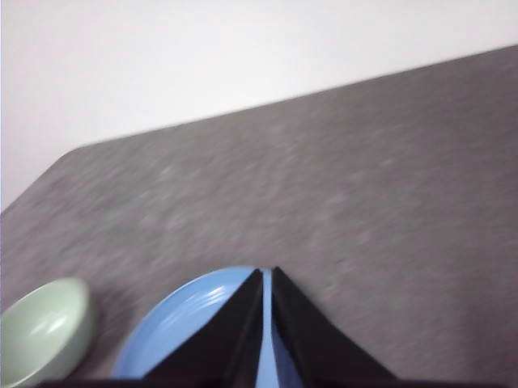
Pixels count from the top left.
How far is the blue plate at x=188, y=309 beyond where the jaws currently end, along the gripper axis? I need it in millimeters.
219 millimeters
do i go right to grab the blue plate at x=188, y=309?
no
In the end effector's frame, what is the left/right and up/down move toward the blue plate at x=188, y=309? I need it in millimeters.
84 millimeters left, 188 millimeters down
